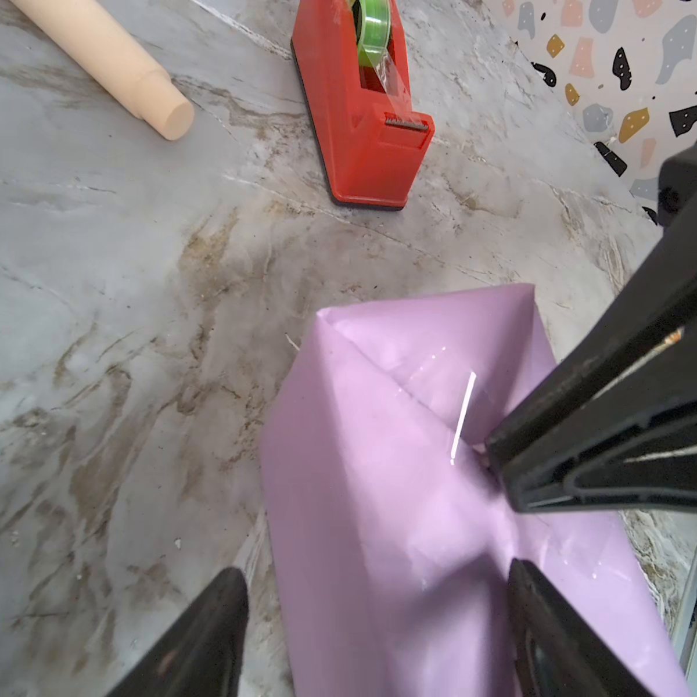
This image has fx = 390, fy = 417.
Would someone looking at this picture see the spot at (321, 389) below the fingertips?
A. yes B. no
B. no
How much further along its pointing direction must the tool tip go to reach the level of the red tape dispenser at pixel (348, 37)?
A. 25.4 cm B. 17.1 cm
A. 25.4 cm
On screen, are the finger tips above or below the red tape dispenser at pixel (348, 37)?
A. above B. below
B. below
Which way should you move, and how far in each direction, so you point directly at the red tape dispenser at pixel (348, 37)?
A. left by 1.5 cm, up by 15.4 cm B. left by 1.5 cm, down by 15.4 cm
A. left by 1.5 cm, up by 15.4 cm
